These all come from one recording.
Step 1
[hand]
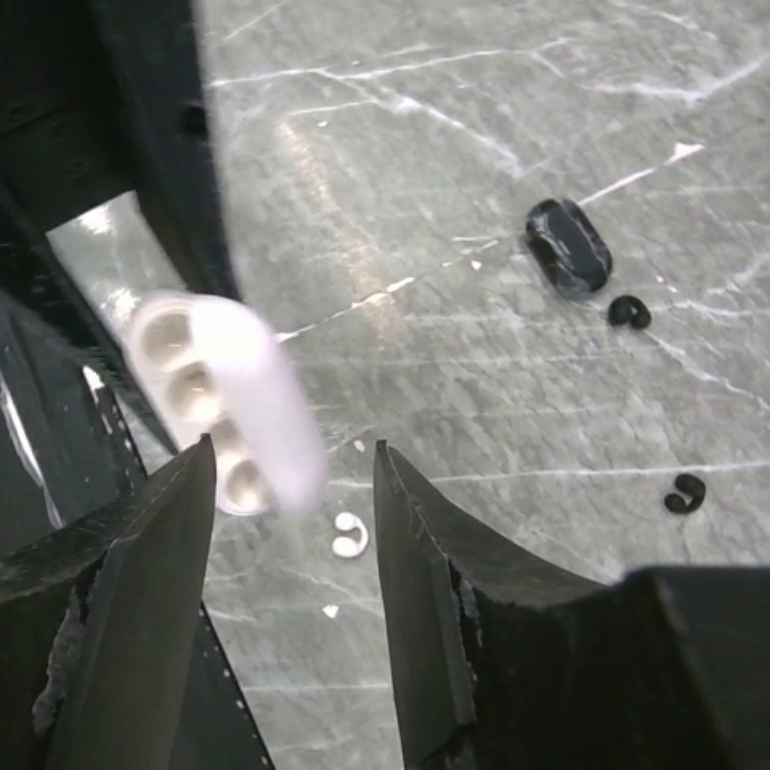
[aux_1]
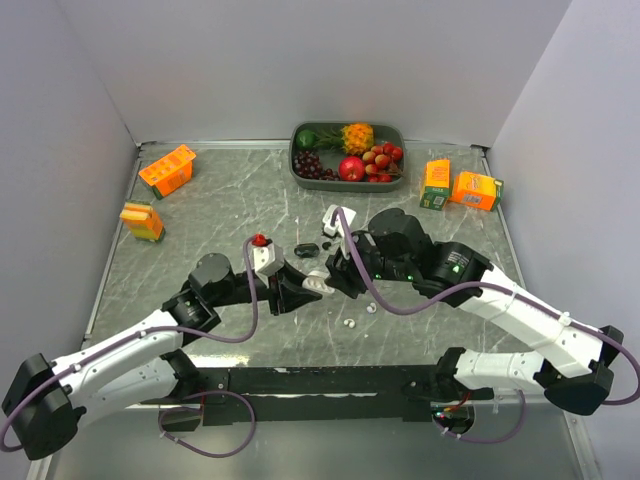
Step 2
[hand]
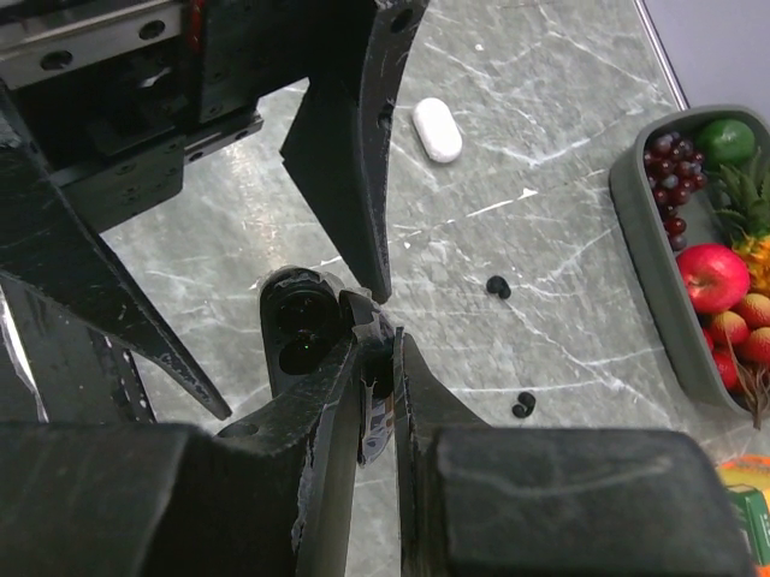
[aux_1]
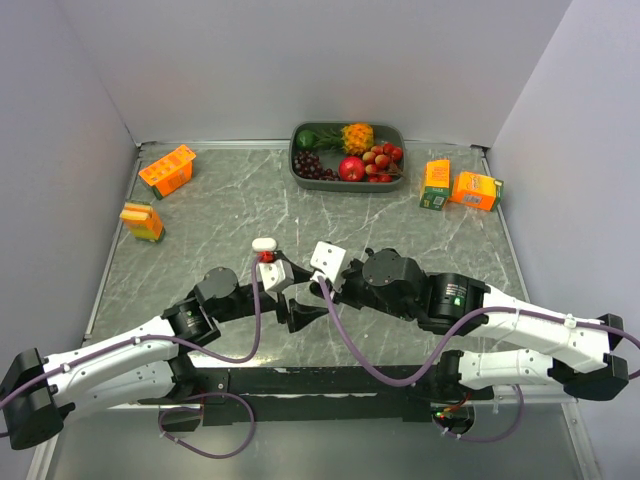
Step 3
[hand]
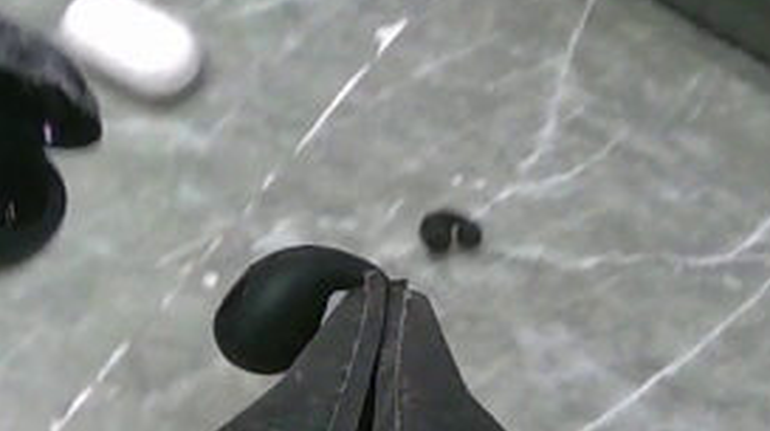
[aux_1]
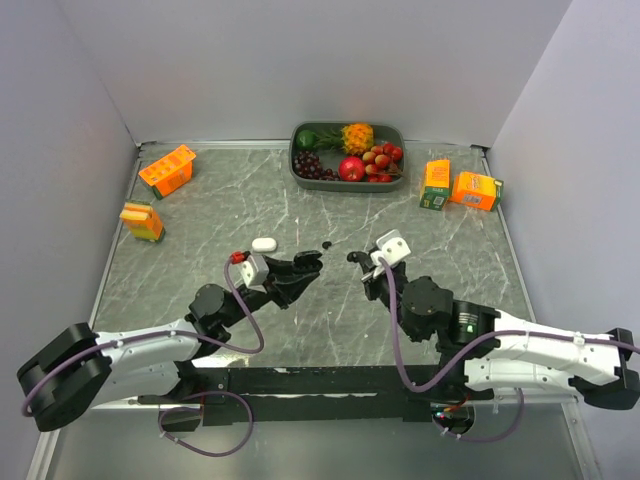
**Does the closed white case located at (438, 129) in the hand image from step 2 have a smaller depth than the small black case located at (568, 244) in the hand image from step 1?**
no

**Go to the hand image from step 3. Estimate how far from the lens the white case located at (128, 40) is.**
503 millimetres

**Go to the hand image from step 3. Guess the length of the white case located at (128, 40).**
69 millimetres

